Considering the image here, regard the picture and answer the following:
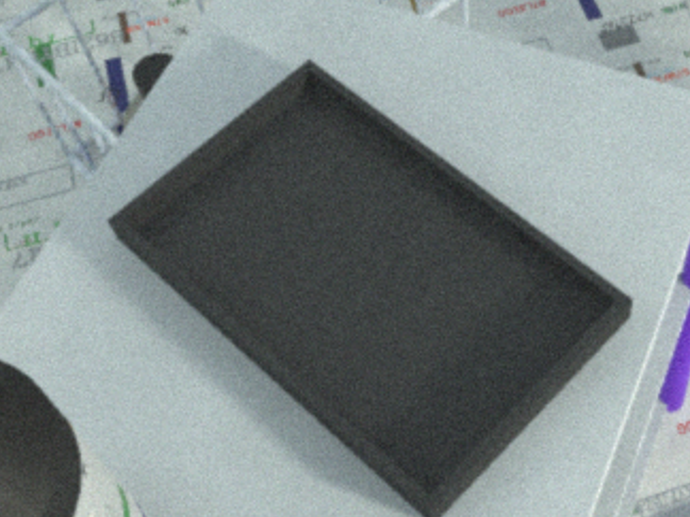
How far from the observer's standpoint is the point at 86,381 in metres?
0.468

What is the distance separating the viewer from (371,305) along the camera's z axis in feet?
1.523

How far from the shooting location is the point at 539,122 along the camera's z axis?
19.74 inches

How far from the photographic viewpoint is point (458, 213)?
48.0 cm

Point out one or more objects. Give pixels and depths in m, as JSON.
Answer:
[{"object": "tray", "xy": [373, 284], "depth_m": 0.469}]
